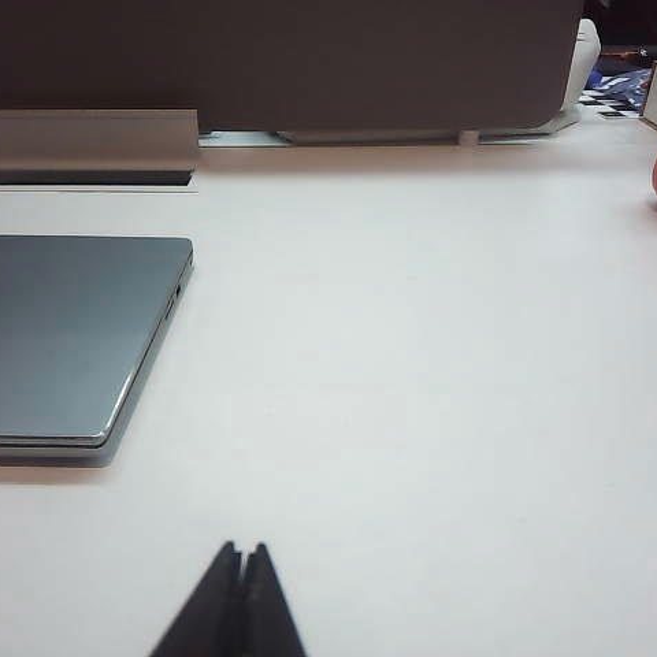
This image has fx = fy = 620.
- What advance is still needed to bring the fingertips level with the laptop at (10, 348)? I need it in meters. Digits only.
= 0.235
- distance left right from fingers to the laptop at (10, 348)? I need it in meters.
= left: 0.166
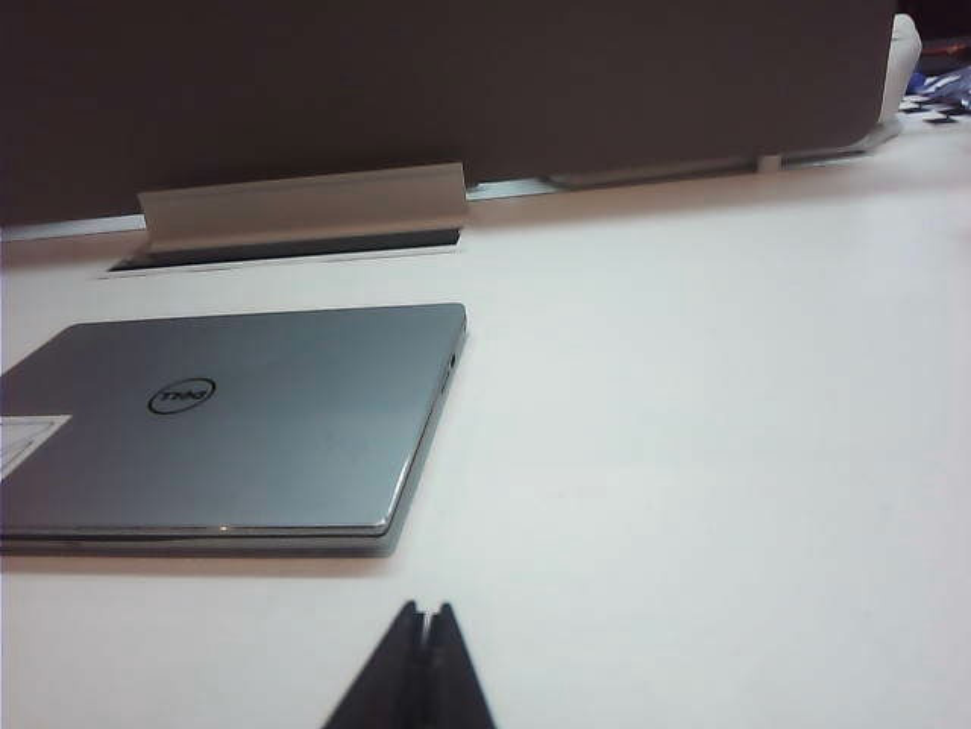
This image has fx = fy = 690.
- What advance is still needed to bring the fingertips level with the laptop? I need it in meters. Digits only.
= 0.241
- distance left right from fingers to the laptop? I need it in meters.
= left: 0.120
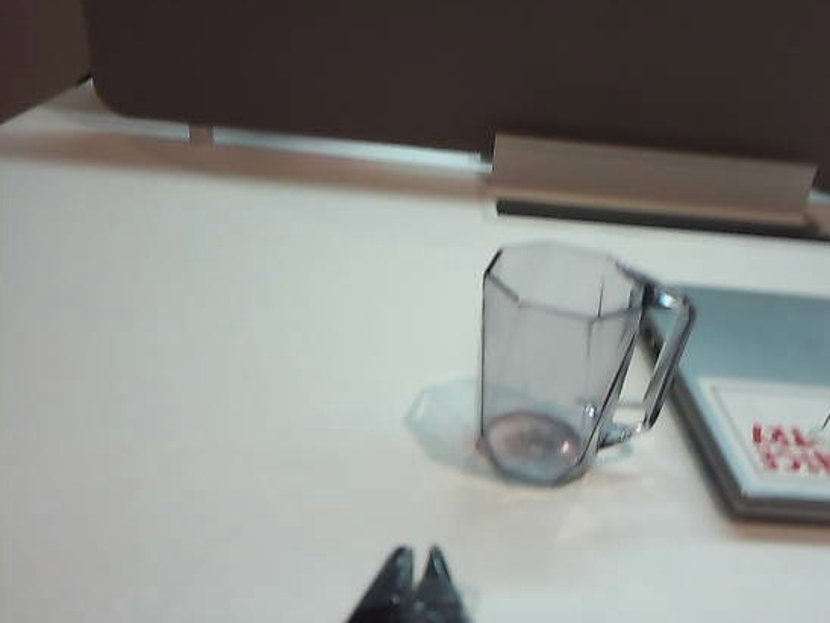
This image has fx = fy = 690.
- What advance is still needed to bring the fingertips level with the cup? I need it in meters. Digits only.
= 0.195
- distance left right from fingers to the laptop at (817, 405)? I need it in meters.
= right: 0.204
